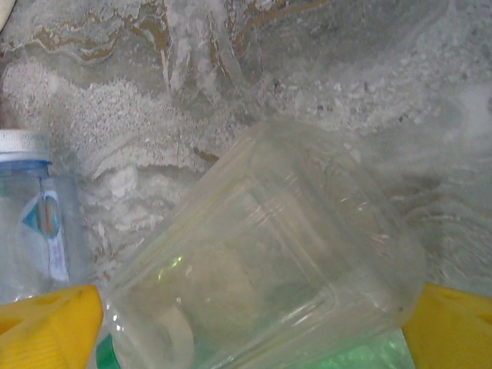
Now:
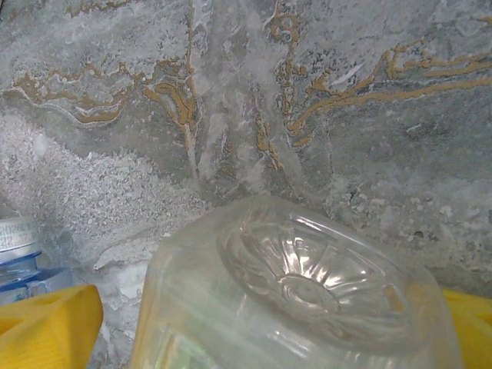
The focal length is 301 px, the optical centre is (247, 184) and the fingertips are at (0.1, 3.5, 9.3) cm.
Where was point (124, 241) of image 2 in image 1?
[115, 151]
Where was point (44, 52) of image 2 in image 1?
[57, 8]
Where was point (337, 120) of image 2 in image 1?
[265, 31]
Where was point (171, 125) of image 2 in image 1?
[151, 53]
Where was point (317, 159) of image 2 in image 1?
[251, 63]
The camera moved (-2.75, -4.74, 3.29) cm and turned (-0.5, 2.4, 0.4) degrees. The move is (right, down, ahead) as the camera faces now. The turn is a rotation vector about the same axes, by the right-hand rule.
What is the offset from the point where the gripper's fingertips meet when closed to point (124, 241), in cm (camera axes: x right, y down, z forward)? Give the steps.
In image 1: (115, 151)
Lens distortion: small
Without the rotation = (115, 151) rotated by (0.5, -2.4, -0.4) degrees = (99, 149)
Parallax in y = 149 - 241 = -92 px
Pixels from centre = 149 - 184 = -35 px
Depth = (focal length * move down - pixels from centre * move ahead) / parallax = (301 * (-4.74) - (-35) * 3.29) / (-92) = (-1426.74 - (-115.15)) / (-92) = -1311.59 / (-92) = 14.3 cm
Right of the camera = (x - centre x) * depth / focal length = (124 - 247) * 14.3 / 301 = -5.8 cm
Down from the camera = (y - centre y) * depth / focal length = (241 - 184) * 14.3 / 301 = 2.7 cm
From the fingertips = (right, down, depth) - fingertips = (-5.8, 2.7, 14.3) - (0.1, 3.5, 9.3) = (-5.9, -0.8, 5.0) cm
Between the fingers? no
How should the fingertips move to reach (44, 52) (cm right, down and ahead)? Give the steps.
In image 1: (57, 8)
Lens distortion: small
Without the rotation = (57, 8) rotated by (0.5, -2.4, -0.4) degrees = (37, 1)
Parallax in y = 1 - 52 = -51 px
Pixels from centre = 1 - 184 = -183 px
Depth = (focal length * move down - pixels from centre * move ahead) / parallax = (301 * (-4.74) - (-183) * 3.29) / (-51) = (-1426.74 - (-602.07)) / (-51) = -824.67 / (-51) = 16.2 cm
Right of the camera: about -11.1 cm
Down from the camera: about -7.2 cm
From the fingertips = (right, down, depth) - fingertips = (-11.1, -7.2, 16.2) - (0.1, 3.5, 9.3) = (-11.2, -10.7, 6.9) cm
Between the fingers? no
